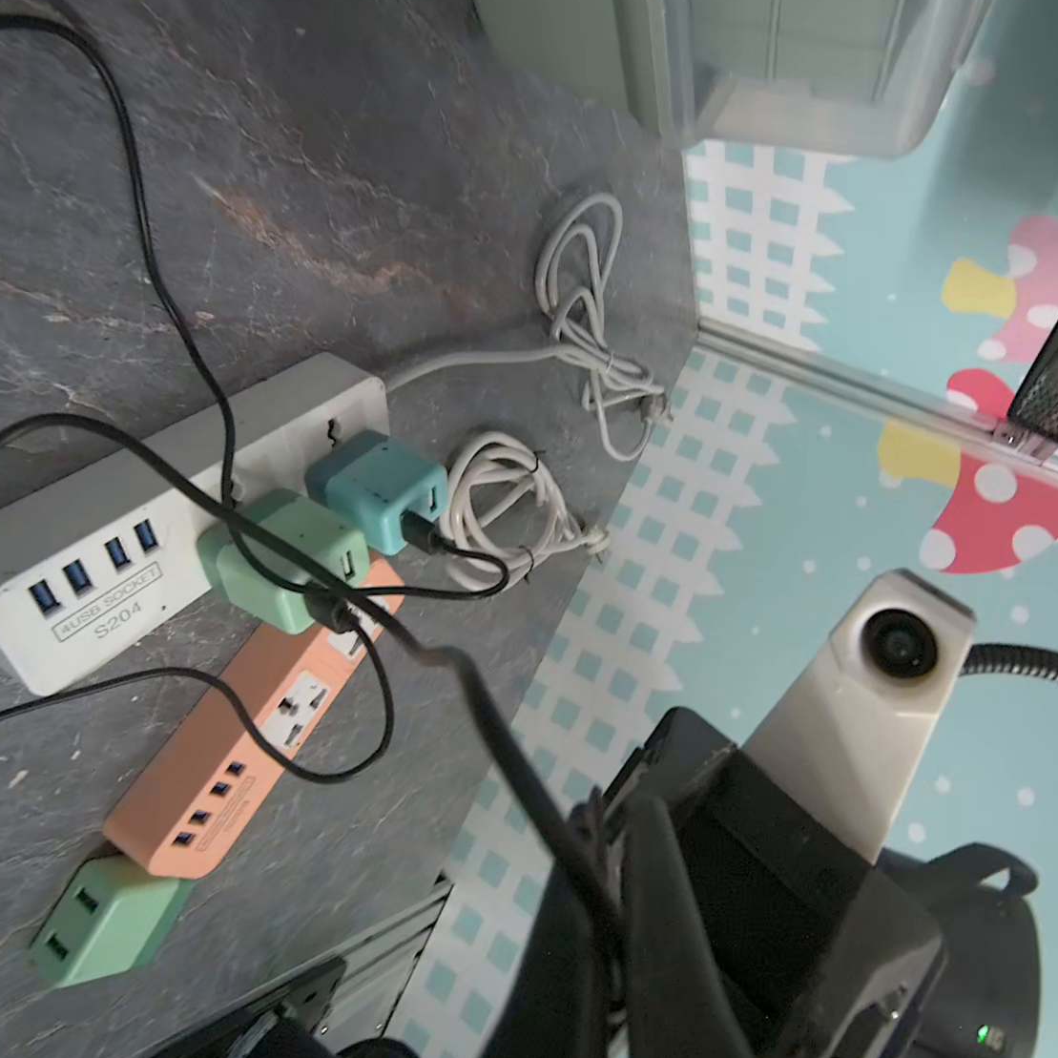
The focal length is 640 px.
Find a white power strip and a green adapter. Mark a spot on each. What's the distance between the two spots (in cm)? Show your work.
White power strip: pixel (72, 571), depth ~ 20.0 cm
Green adapter: pixel (110, 921), depth ~ 26.9 cm
Offset in the image plane ~ 15.3 cm
Depth offset = 26.9 - 20.0 = 6.9 cm
Straight-line distance = sqrt(offset in the image plane**2 + depth offset**2) = sqrt(15.3**2 + 6.9**2) = 16.8 cm
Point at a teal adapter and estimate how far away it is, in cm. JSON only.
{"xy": [370, 480], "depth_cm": 26.8}
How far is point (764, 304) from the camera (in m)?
0.821
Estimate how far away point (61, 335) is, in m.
0.200
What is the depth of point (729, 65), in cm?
26.8
